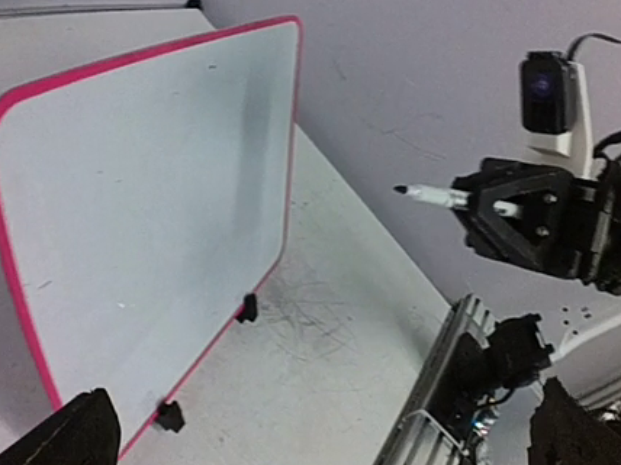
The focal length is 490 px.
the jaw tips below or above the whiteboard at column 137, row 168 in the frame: below
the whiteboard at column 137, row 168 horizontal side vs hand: left
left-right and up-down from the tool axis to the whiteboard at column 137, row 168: 11.2 cm left, then 2.9 cm down
